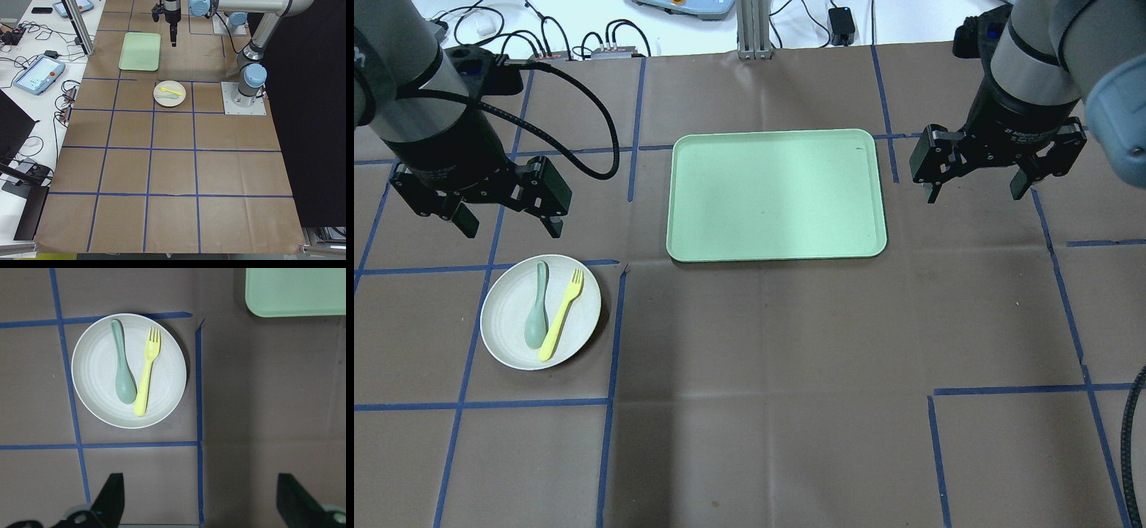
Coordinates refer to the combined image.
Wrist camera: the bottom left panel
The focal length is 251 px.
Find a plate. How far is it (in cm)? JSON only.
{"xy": [92, 376], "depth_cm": 46.0}
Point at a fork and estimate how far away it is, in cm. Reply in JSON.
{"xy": [145, 379], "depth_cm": 44.9}
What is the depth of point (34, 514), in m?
0.550
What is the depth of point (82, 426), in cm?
49.1
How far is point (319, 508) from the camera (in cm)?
11.1
